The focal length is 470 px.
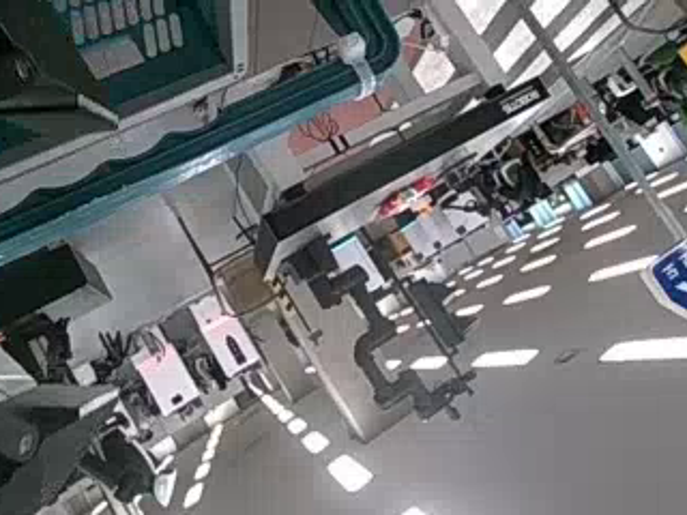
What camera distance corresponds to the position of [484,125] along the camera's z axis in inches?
66.61

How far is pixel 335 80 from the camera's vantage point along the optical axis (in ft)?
0.473

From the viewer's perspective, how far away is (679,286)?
1.751 metres

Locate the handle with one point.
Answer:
(192,140)

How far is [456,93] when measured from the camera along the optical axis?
1.771 m

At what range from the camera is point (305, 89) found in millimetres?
142

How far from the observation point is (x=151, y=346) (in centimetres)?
565.9
